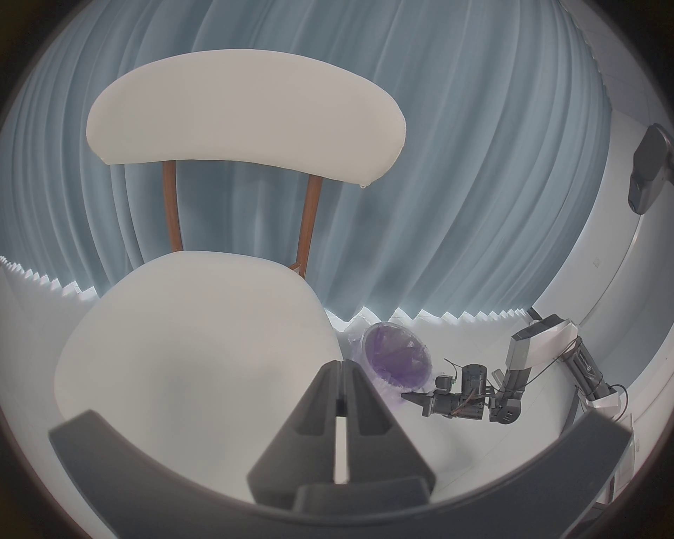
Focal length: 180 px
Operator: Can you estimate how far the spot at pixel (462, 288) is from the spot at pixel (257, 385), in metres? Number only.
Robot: 1.077
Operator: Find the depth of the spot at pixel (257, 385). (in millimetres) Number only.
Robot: 164
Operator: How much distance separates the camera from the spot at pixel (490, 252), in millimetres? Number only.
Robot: 762
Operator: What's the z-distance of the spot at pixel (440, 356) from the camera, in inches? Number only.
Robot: 31.3
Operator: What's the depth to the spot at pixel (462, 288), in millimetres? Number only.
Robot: 897
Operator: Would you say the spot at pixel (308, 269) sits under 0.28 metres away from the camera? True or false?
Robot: false
